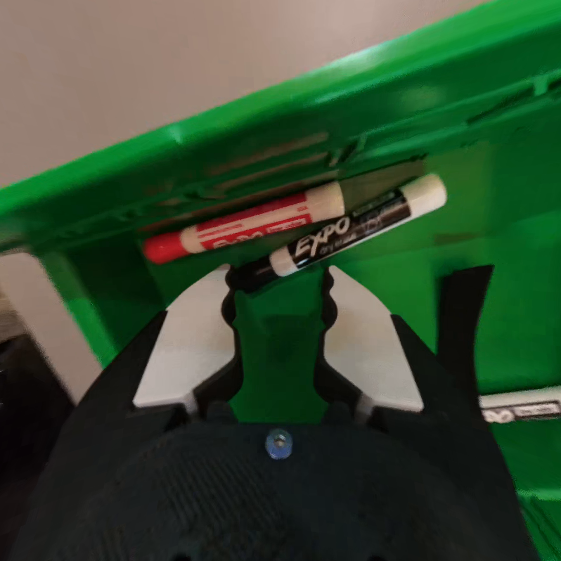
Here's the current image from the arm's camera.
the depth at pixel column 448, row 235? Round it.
~14 centimetres

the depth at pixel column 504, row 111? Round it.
~7 centimetres

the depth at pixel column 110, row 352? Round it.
~13 centimetres

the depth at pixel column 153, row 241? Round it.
~14 centimetres

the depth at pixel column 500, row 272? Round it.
~14 centimetres

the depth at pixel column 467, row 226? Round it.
~13 centimetres

